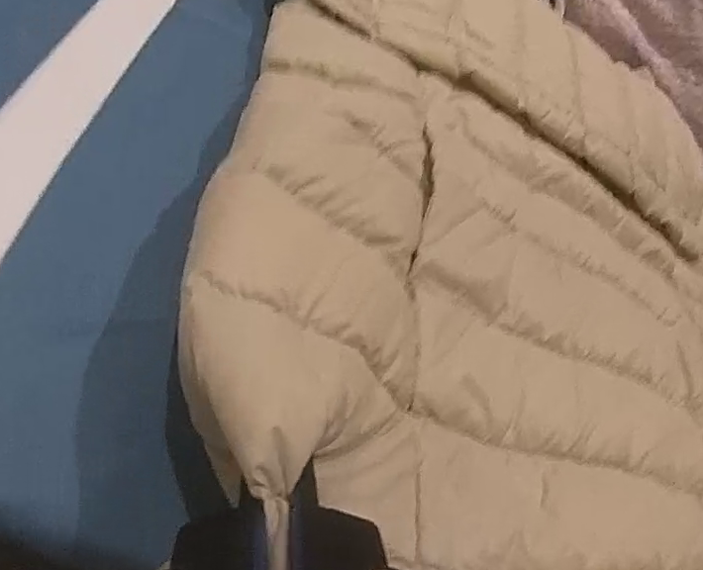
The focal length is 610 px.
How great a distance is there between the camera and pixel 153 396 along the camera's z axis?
0.499ft

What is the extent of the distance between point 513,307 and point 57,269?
0.155 meters

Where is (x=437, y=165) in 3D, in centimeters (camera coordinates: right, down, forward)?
(3.4, -4.7, 23.7)

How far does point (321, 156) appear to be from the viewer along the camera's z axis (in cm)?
19.6

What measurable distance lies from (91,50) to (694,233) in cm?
40.9

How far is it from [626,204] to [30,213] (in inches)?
12.88

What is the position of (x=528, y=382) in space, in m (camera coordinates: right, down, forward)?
(0.062, 0.033, 0.204)

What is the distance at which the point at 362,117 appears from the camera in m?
0.228

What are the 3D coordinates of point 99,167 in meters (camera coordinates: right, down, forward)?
(-0.079, -0.038, 0.180)

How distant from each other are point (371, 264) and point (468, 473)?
68 mm

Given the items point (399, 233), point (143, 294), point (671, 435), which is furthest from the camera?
point (671, 435)

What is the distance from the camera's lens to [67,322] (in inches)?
5.85

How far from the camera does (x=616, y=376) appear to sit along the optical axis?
23.5 centimetres

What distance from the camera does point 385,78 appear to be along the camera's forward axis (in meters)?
0.256

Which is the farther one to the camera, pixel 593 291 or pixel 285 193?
pixel 593 291

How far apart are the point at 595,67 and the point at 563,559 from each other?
0.328m

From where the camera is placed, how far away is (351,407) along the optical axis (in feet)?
0.488

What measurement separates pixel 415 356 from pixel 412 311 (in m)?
0.015

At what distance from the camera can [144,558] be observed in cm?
12.9

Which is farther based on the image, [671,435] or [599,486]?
[671,435]

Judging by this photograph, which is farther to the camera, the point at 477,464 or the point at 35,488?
the point at 477,464

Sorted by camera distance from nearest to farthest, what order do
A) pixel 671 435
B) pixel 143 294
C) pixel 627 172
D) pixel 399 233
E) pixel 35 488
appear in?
pixel 35 488
pixel 143 294
pixel 399 233
pixel 671 435
pixel 627 172

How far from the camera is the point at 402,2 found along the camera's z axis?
31.2cm
